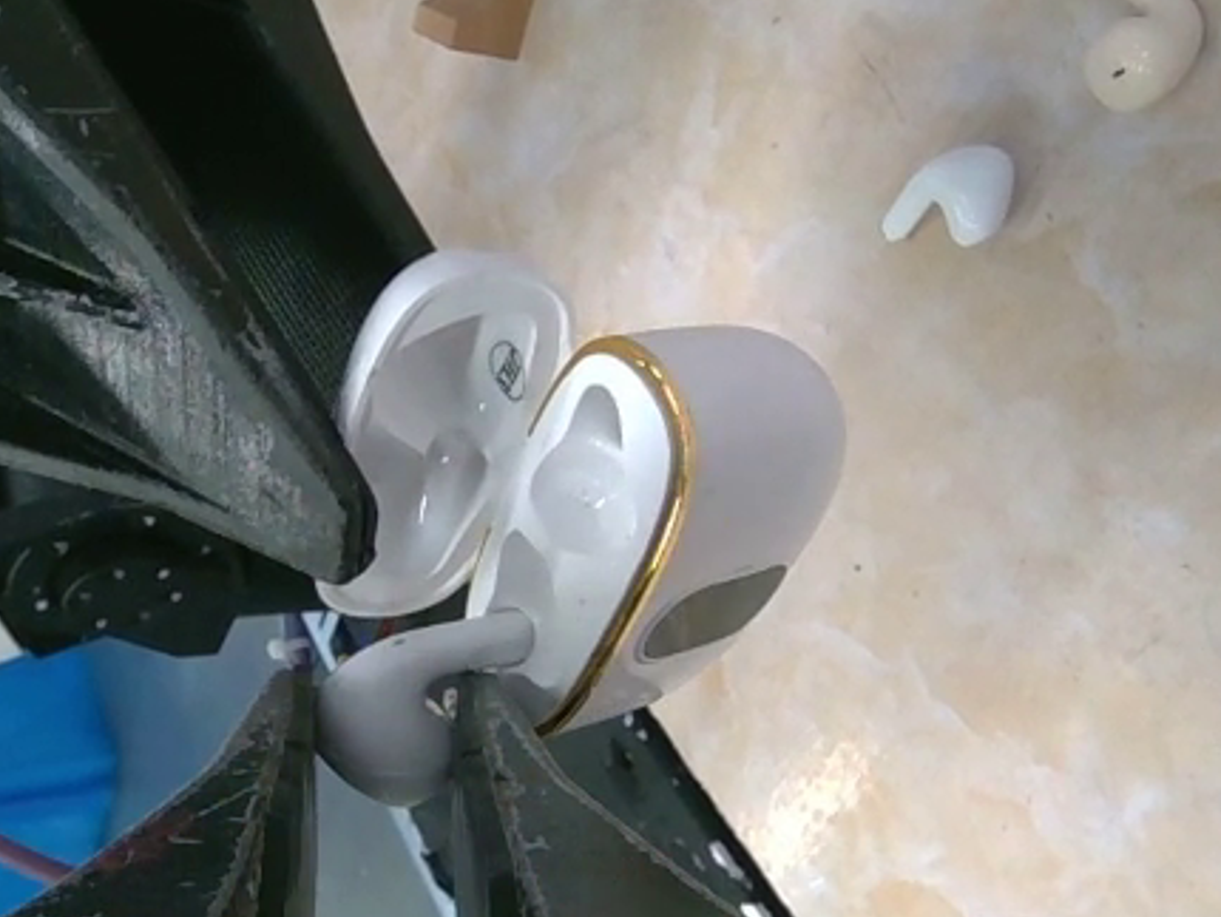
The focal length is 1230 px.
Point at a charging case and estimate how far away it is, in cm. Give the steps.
Pixel: (609, 475)
Edge pixels: (350, 444), (784, 568)
Size in the image = sqrt((784 - 350)**2 + (568 - 444)**2) = 451 px
True size ~ 4.9 cm
Depth = focal length * true size / size in the image = 1230 * 4.9 / 451 = 13.4 cm
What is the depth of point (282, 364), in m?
0.130
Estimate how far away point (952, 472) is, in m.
0.251
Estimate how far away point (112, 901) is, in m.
0.079
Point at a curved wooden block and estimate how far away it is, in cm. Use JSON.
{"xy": [475, 18], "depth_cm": 36.2}
